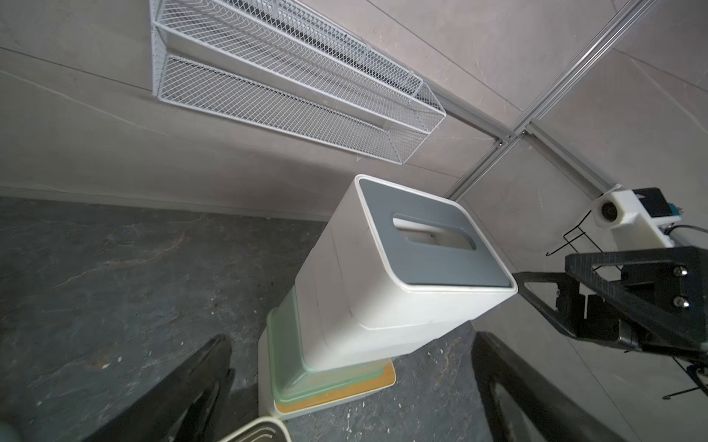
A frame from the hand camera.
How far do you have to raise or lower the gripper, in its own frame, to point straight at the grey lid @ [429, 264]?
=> Move the gripper 42 mm down.
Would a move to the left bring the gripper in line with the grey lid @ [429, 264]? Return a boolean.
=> false
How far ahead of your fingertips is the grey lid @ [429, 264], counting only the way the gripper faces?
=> Around 103 mm to go.
